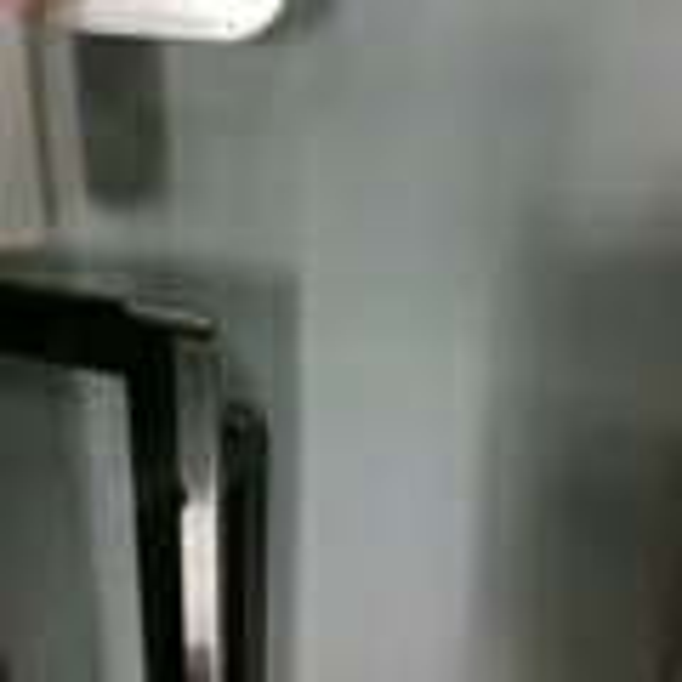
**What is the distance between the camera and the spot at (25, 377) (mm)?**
322 mm

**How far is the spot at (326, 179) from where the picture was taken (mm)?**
273 mm

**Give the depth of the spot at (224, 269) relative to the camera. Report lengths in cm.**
29.3 cm

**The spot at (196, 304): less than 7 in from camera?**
Nope

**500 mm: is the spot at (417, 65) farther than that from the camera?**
Nope

